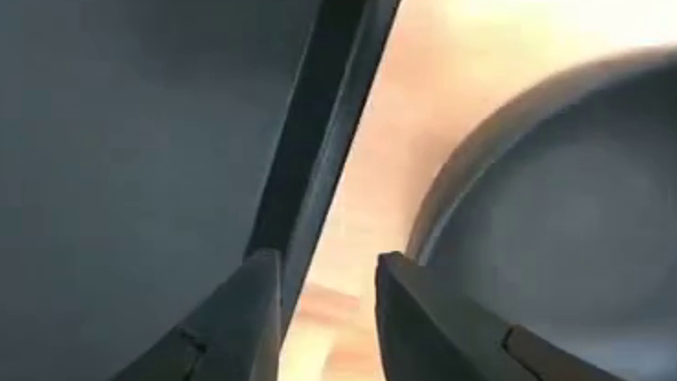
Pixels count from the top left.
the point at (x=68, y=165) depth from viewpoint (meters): 0.210
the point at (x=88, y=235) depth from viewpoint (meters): 0.220
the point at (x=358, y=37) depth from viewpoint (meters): 0.204
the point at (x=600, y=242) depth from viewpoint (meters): 0.241
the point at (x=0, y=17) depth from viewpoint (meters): 0.192
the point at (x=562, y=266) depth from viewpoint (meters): 0.243
